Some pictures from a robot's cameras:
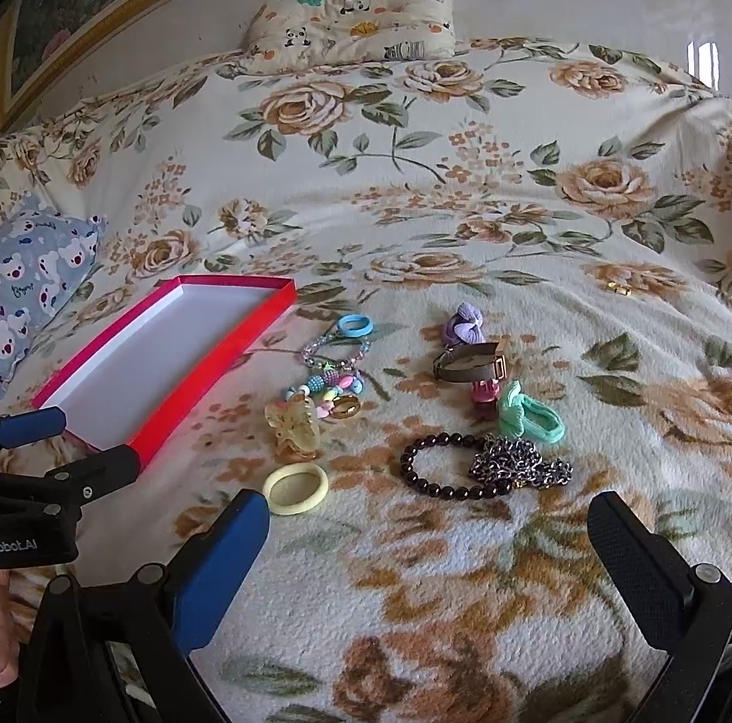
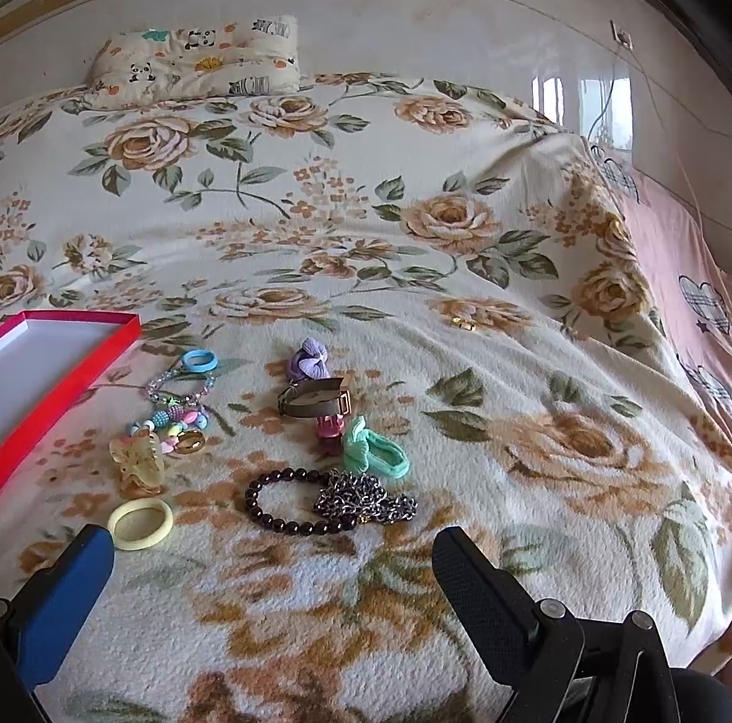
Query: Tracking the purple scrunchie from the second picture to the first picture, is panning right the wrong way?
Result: no
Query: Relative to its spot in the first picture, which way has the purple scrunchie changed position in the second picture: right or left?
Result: left
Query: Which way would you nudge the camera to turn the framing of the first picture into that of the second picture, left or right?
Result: right
